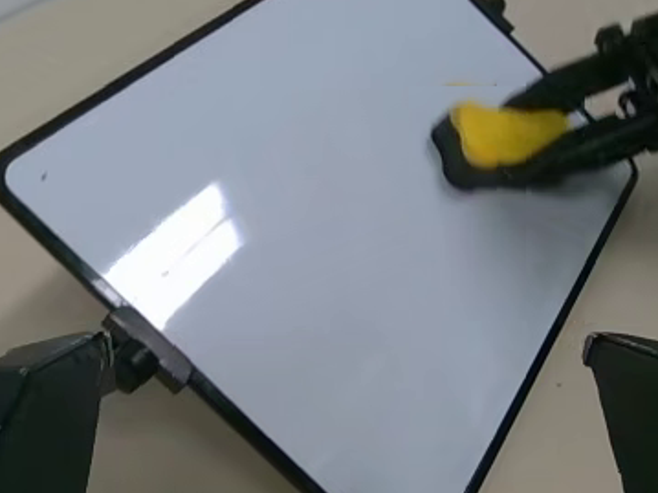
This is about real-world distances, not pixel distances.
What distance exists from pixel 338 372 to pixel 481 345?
6.6 centimetres

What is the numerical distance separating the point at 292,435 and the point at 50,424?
0.157 meters

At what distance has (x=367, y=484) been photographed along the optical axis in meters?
0.230

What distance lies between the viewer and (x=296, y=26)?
0.311 metres

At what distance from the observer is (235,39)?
0.290m

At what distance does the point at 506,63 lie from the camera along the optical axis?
37.3cm

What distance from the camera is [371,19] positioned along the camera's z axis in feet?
1.110

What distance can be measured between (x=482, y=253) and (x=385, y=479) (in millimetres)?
112

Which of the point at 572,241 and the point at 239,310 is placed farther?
the point at 572,241

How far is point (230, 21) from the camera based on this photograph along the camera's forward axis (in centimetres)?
29.2

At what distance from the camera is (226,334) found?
0.230m

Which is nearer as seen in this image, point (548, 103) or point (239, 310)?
point (239, 310)

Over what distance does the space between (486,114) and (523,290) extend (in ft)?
0.265

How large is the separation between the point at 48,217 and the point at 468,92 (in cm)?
21.0

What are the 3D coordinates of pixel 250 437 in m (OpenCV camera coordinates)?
(-0.025, 0.060, 0.219)

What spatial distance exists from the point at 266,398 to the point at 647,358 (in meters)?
0.154

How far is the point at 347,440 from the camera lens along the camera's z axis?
9.20 inches

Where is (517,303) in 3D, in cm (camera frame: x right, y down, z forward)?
(7.8, 2.4, 29.9)

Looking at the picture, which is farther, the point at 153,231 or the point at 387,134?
the point at 387,134

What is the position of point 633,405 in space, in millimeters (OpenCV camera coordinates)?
(39, 21, 92)

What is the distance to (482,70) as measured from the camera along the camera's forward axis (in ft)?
1.185
